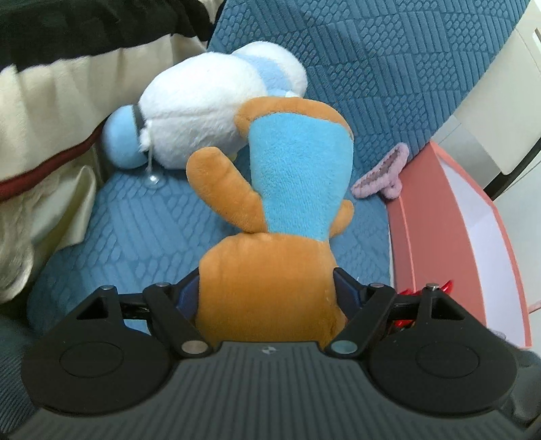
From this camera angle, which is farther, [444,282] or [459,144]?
[459,144]

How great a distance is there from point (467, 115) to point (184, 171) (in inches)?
18.47

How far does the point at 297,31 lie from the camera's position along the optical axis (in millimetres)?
271

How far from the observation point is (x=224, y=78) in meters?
0.19

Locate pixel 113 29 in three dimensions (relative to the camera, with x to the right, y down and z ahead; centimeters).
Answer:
(-14.4, -17.2, 15.3)

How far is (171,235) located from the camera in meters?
0.22

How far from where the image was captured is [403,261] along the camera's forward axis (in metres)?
0.31

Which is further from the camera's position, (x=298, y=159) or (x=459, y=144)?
(x=459, y=144)

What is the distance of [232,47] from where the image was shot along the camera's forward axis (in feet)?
0.96

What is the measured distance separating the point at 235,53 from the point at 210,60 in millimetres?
98

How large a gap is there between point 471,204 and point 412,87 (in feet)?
1.04

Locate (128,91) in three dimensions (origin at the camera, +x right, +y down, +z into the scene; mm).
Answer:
(-148, -130, 215)

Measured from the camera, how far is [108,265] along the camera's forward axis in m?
0.18

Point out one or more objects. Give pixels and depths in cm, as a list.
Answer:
- pink box (436, 230): 27.5 cm
- blue cushion (135, 230): 20.6 cm

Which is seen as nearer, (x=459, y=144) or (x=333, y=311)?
(x=333, y=311)

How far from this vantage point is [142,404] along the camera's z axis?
0.04 m

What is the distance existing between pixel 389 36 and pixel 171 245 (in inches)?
14.18

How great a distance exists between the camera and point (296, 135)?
150 millimetres
